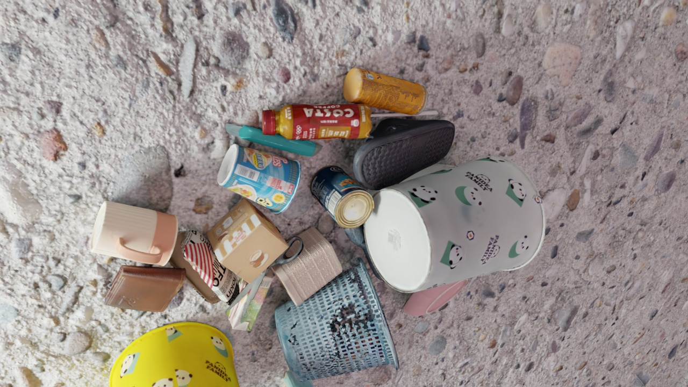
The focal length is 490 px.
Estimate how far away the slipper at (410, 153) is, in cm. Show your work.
Opposite edges: (354, 175), (452, 123)
Real size across the line of sight ≈ 20.5 cm
Size in pixels = √((452 - 354)² + (175 - 123)²) = 111 px
Distance = focal length × real size / size in pixels = 490 × 20.5 / 111 = 90.5 cm
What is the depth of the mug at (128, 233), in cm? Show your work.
Opposite edges: (94, 224), (176, 242)
Real size across the line of sight ≈ 12.6 cm
Size in pixels = √((176 - 94)² + (242 - 224)²) = 84 px
Distance = focal length × real size / size in pixels = 490 × 12.6 / 84 = 73.5 cm
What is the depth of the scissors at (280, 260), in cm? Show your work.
Opposite edges: (300, 238), (228, 313)
Real size across the line of sight ≈ 18.2 cm
Size in pixels = √((300 - 228)² + (313 - 238)²) = 104 px
Distance = focal length × real size / size in pixels = 490 × 18.2 / 104 = 85.8 cm
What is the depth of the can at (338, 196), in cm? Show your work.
Opposite edges: (316, 172), (365, 221)
Real size across the line of sight ≈ 12.3 cm
Size in pixels = √((365 - 316)² + (221 - 172)²) = 69 px
Distance = focal length × real size / size in pixels = 490 × 12.3 / 69 = 87.3 cm
